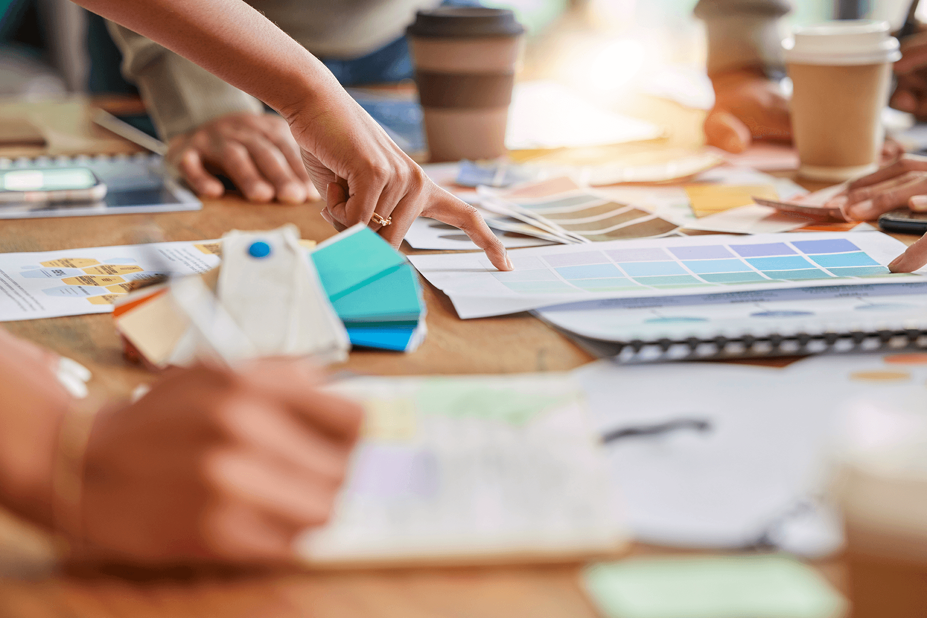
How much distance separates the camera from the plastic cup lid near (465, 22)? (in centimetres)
It's about 103.2 centimetres away.

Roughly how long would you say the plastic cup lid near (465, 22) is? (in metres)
My estimate is 0.093 metres.

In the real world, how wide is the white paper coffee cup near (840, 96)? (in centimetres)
roughly 7.5 centimetres

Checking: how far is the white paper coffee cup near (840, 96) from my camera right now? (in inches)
Somewhere near 40.4 inches.

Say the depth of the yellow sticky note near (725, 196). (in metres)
Estimated at 0.985 metres.

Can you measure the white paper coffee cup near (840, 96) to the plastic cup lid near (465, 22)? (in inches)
Roughly 12.2 inches in a straight line.

